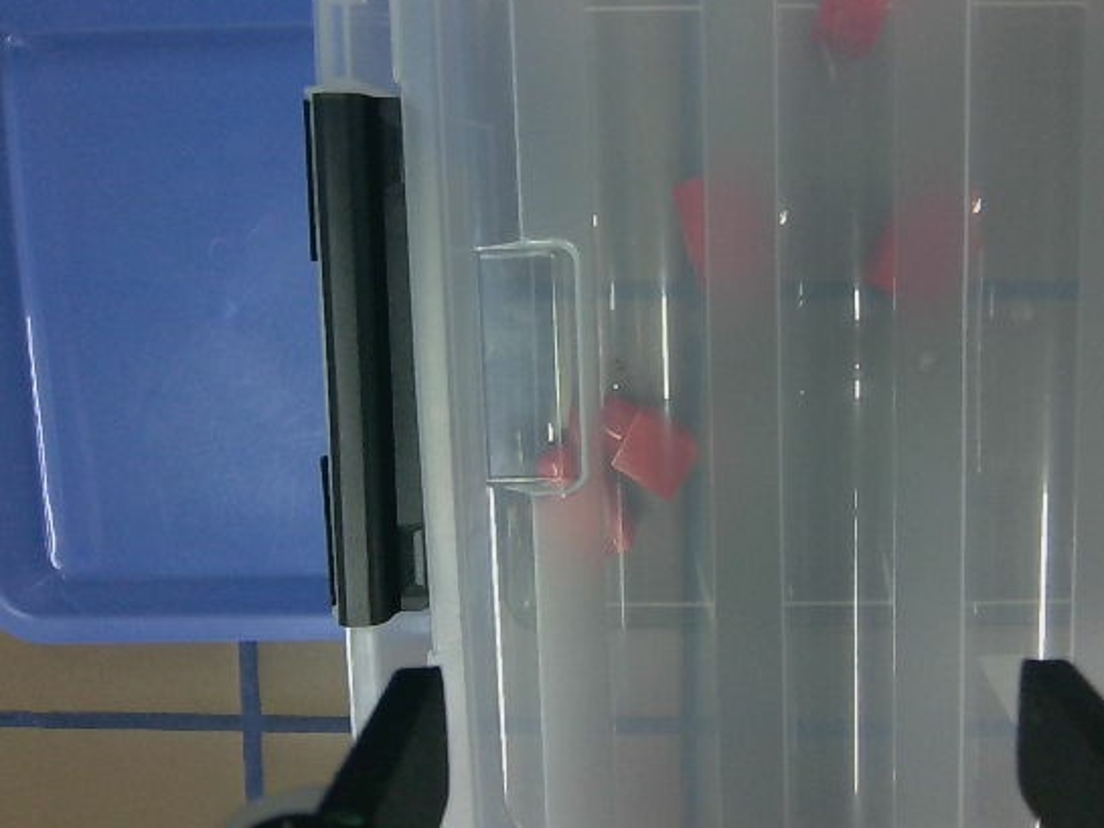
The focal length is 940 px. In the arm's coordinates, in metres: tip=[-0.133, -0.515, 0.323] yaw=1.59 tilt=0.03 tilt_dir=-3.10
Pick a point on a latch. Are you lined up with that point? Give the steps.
Latch: pixel (367, 353)
Spot straight below the gripper: (683, 408)
Gap right in the picture ≈ -0.105 m
Gap up in the picture ≈ 0.045 m
Picture right, in the arm's axes = (cos(yaw), sin(yaw)) = (cos(1.59), sin(1.59)) = (-0.019, 1.000)
Picture up, in the arm's axes = (-sin(yaw), cos(yaw)) = (-1.000, -0.019)
Move = gap right × picture right + gap up × picture up = -0.105 × (-0.019, 1.000) + 0.045 × (-1.000, -0.019) = (-0.043, -0.106) m
New position = tip + move = (-0.133, -0.515) + (-0.043, -0.106) = (-0.176, -0.621) m
Length of the move = √((-0.043)² + (-0.106)²) = 0.114 m
Lined up (within 0.02 m)? 0.114 ≥ 0.02, so no
